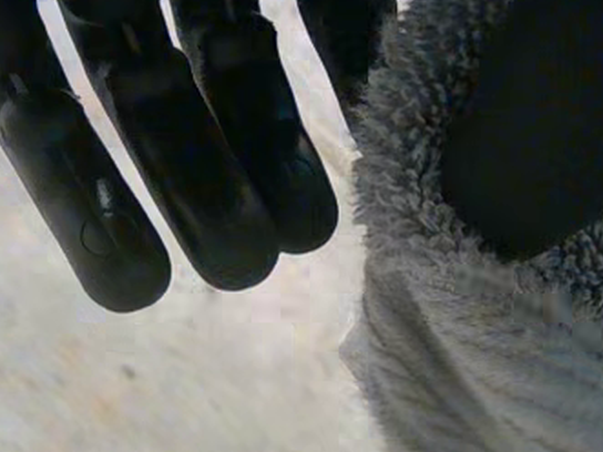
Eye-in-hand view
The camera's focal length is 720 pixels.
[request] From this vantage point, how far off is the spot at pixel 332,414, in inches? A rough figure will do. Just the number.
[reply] 22
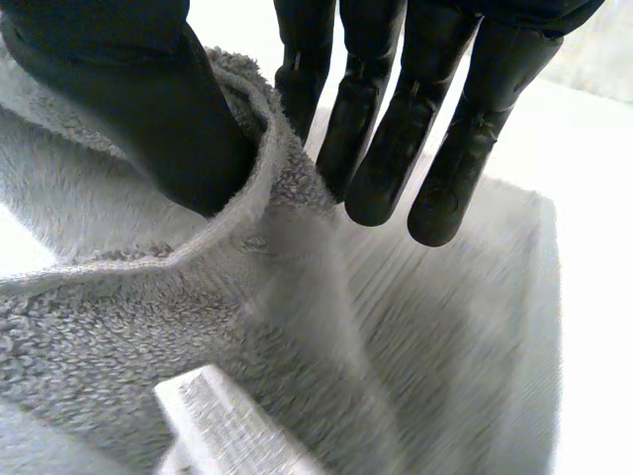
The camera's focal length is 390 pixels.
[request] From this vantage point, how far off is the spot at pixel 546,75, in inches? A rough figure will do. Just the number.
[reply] 22
